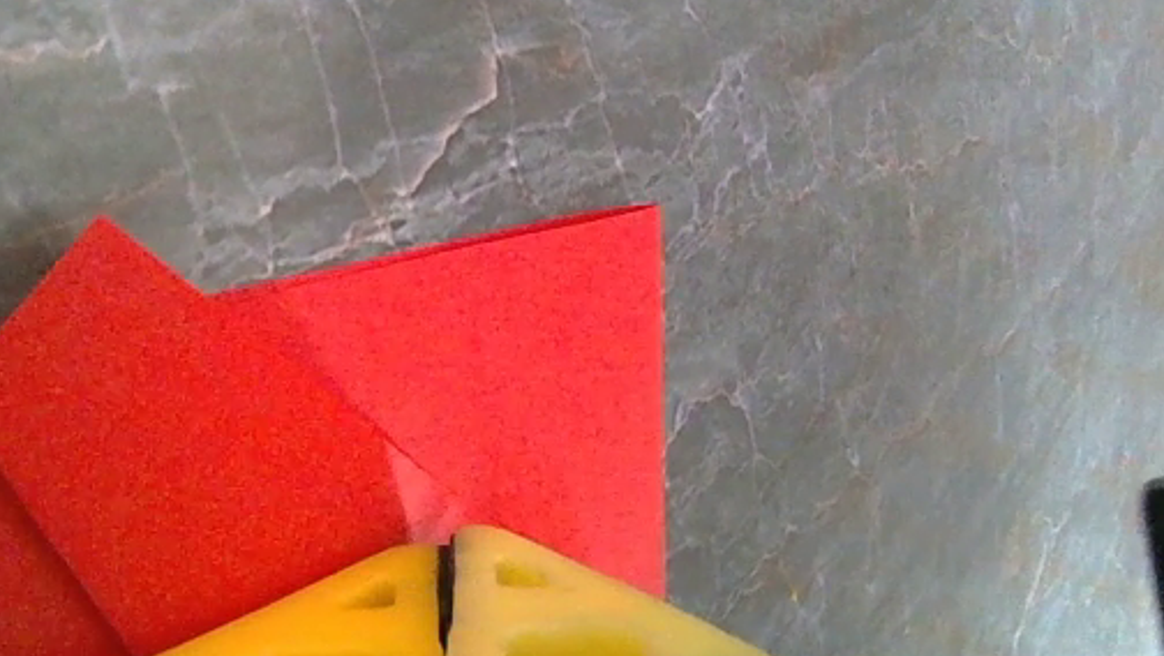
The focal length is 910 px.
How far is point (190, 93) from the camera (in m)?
0.072
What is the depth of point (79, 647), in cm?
6.7
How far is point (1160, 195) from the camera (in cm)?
35.3
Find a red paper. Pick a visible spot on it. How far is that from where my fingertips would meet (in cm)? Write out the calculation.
Where the fingertips would meet: pixel (462, 581), depth ≈ 9.4 cm
Red paper: pixel (202, 479), depth ≈ 7.1 cm
Ahead = object depth - fingertip depth = 7.1 - 9.4 = -2.3 cm
Right of the fingertips ≈ -2.1 cm
Down from the fingertips ≈ -1.6 cm
Total distance = sqrt(ahead^2 + right^2 + down^2) = sqrt((-2.3)^2 + (-2.1)^2 + (-1.6)^2) = 3.5 cm
